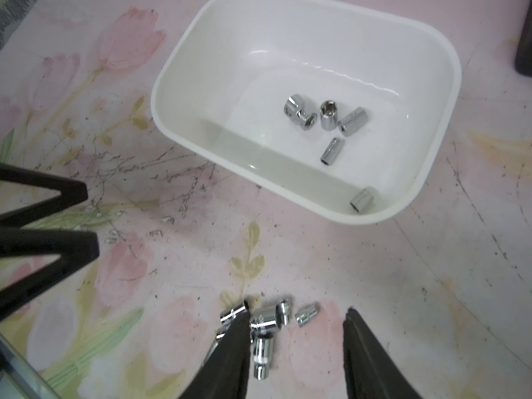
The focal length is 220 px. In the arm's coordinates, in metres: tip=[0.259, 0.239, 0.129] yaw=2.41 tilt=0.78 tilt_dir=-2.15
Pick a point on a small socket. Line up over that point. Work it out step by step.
Small socket: pixel (332, 151)
Spot straight below the gripper: (314, 296)
Offset right in the image ≈ 0.021 m
Offset up in the image ≈ 0.131 m
Image right, in the arm's axes = (cos(yaw), sin(yaw)) = (cos(2.41), sin(2.41)) = (-0.744, 0.668)
Image up, in the arm's axes = (-sin(yaw), cos(yaw)) = (-0.668, -0.744)
Move = offset right × image right + offset up × image up = 0.021 × (-0.744, 0.668) + 0.131 × (-0.668, -0.744) = (-0.103, -0.083) m
Goal = tip + move = (0.259, 0.239) + (-0.103, -0.083) = (0.156, 0.156) m
Length of the move = √((-0.103)² + (-0.083)²) = 0.132 m
Lined up before the move (within 0.02 m)? 0.132 ≥ 0.02, so no
